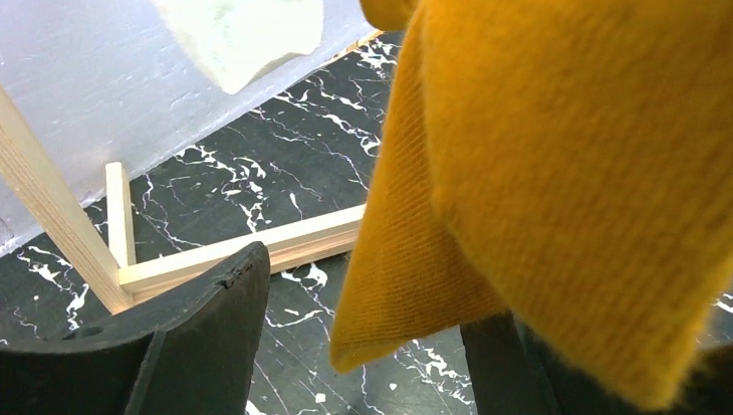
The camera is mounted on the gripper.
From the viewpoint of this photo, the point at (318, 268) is 35 centimeters away.
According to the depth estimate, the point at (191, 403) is 8 centimeters from the camera.
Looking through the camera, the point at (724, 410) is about 4 centimeters away.
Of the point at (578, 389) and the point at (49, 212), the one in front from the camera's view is the point at (578, 389).
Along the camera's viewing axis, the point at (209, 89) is 42 centimeters out.
